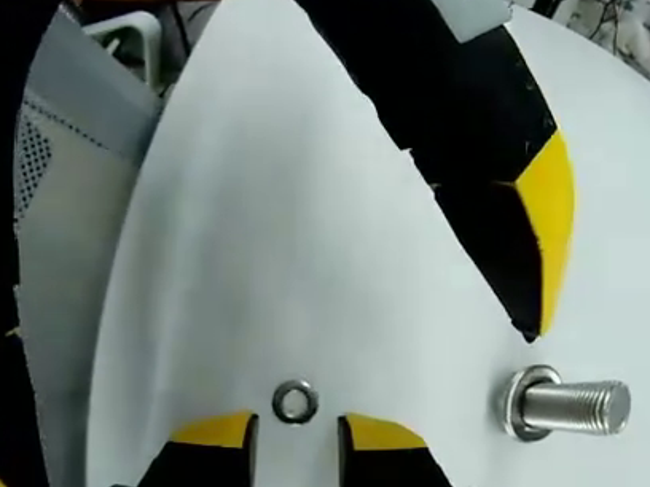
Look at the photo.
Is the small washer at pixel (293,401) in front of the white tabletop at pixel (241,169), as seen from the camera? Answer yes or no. yes
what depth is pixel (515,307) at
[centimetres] 7.1 centimetres
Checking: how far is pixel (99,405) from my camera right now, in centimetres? 12.0 centimetres
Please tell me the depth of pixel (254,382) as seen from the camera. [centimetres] 13.0 centimetres
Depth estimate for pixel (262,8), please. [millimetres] 230 millimetres
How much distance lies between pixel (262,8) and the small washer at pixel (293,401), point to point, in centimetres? 28.4 centimetres
